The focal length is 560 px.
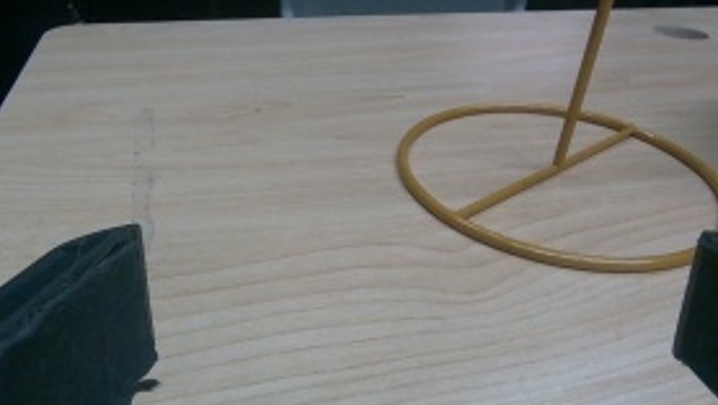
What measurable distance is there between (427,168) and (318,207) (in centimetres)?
6.5

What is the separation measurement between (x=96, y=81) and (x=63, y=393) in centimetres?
34.6

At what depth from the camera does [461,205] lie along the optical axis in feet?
0.834

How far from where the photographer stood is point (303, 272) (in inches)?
8.28

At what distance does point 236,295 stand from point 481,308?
0.285 ft

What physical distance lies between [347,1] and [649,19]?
1.280 meters

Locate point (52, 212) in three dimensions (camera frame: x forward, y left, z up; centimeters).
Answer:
(23.8, 13.0, -0.5)

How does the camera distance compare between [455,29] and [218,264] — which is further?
[455,29]

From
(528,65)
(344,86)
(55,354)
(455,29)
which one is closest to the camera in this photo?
(55,354)

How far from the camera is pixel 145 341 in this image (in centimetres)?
8.6

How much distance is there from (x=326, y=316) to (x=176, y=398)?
5.5 centimetres

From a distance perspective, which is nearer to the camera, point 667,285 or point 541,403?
point 541,403

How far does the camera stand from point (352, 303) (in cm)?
19.6

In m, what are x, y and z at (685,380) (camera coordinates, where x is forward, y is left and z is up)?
(0.171, -0.102, -0.056)

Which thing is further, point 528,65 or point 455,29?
point 455,29

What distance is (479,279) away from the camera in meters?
0.210

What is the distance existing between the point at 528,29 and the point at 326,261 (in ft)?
1.268

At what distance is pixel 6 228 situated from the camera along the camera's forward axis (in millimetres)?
227

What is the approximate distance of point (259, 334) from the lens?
18.2cm

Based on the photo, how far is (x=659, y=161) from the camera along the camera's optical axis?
0.299 meters

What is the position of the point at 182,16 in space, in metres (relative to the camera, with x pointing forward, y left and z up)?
(1.687, 0.522, 0.548)

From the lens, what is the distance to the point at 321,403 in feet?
0.521

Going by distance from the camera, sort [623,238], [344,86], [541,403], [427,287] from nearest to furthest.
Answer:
1. [541,403]
2. [427,287]
3. [623,238]
4. [344,86]
